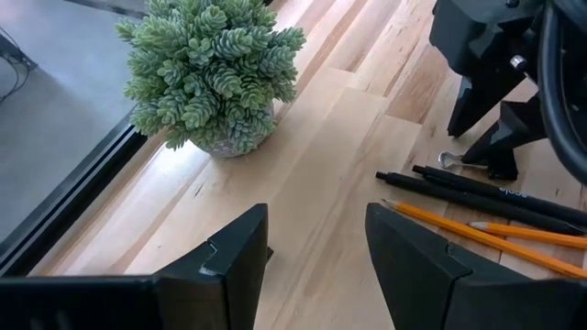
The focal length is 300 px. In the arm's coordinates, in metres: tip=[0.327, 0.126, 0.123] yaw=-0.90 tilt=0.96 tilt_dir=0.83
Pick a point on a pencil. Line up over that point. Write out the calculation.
Pencil: pixel (547, 261)
Where the gripper would land: (349, 291)
Offset right in the picture: about 0.133 m
Offset up in the picture: about 0.012 m
Picture right, in the arm's axes = (cos(yaw), sin(yaw)) = (cos(-0.90), sin(-0.90)) = (0.622, -0.783)
Picture up, in the arm's axes = (-sin(yaw), cos(yaw)) = (0.783, 0.622)
Move = offset right * picture right + offset up * picture up = 0.133 * (0.622, -0.783) + 0.012 * (0.783, 0.622) = (0.092, -0.097) m
New position = tip + move = (0.327, 0.126) + (0.092, -0.097) = (0.419, 0.029) m
Length of the move = sqrt(0.092^2 + (-0.097)^2) = 0.134 m
Already lined up (within 0.02 m)? 0.134 >= 0.02, so no
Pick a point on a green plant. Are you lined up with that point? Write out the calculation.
Green plant: pixel (211, 59)
Where the gripper would land: (349, 291)
Offset right in the picture: about -0.076 m
Offset up in the picture: about 0.137 m
Picture right, in the arm's axes = (cos(yaw), sin(yaw)) = (cos(-0.90), sin(-0.90)) = (0.622, -0.783)
Picture up, in the arm's axes = (-sin(yaw), cos(yaw)) = (0.783, 0.622)
Move = offset right * picture right + offset up * picture up = -0.076 * (0.622, -0.783) + 0.137 * (0.783, 0.622) = (0.060, 0.145) m
New position = tip + move = (0.327, 0.126) + (0.060, 0.145) = (0.387, 0.271) m
Length of the move = sqrt(0.060^2 + 0.145^2) = 0.157 m
Lined up (within 0.02 m)? 0.157 >= 0.02, so no
